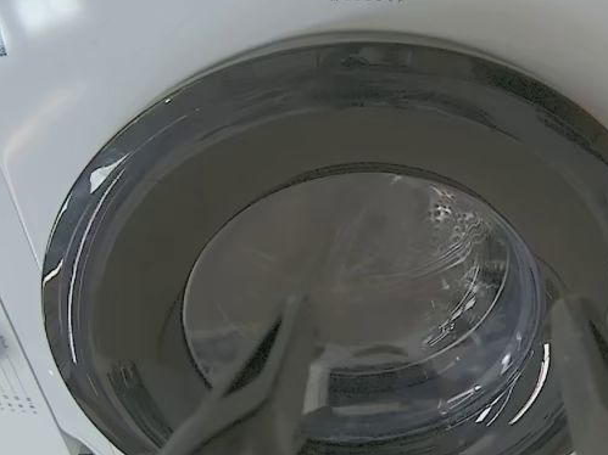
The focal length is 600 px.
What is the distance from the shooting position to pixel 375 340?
21.28 inches

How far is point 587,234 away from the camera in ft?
1.268

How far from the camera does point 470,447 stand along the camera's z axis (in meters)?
0.553

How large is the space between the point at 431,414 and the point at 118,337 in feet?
0.952

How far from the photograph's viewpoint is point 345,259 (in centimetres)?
48.9

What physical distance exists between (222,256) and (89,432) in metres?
0.233

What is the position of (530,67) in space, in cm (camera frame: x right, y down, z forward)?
(14.3, -10.2, 35.8)

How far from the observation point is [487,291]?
0.499 metres

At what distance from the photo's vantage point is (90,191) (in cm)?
39.3

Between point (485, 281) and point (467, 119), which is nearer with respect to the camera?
point (467, 119)

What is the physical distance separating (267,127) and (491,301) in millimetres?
262

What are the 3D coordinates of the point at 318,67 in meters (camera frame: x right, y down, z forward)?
(0.009, -0.089, 0.336)

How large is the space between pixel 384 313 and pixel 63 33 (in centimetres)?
31.8

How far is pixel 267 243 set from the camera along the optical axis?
47.2 centimetres

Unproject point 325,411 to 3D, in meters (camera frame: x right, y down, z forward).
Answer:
(0.023, 0.176, 0.575)

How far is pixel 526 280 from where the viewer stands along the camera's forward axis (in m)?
0.457

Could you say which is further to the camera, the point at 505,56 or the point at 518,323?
the point at 518,323

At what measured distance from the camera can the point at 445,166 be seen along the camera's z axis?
1.216ft

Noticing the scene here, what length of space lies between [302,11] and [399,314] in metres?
0.278

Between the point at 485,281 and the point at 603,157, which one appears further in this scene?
the point at 485,281

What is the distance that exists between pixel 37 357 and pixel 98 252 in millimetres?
160
